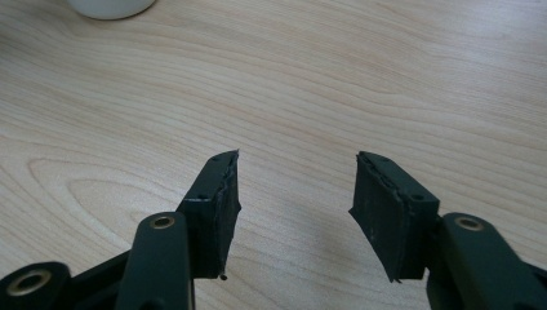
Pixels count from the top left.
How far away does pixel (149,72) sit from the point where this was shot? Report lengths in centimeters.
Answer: 18.1
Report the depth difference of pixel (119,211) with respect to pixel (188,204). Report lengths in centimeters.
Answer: 6.3
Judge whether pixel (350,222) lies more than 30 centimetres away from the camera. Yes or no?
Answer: no
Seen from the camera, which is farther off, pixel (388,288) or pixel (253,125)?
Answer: pixel (253,125)
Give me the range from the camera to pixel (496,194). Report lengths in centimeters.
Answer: 13.8
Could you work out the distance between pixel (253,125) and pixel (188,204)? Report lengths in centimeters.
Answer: 9.5
